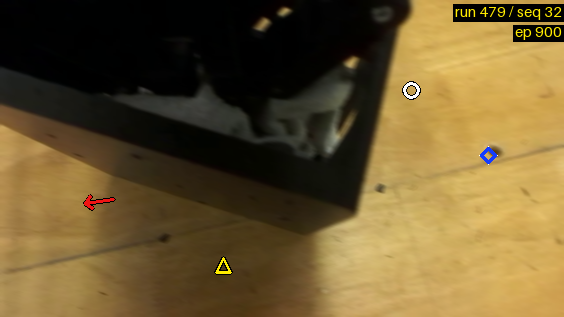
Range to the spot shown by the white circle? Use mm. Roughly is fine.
Roughly 243 millimeters from the viewpoint.

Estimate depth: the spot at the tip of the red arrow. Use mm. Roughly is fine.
The camera is 212 millimeters from the spot at the tip of the red arrow.

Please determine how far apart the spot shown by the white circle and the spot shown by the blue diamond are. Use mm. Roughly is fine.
71 millimeters or so.

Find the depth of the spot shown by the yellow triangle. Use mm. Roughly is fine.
The camera is 204 millimeters from the spot shown by the yellow triangle.

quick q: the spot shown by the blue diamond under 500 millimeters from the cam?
Yes

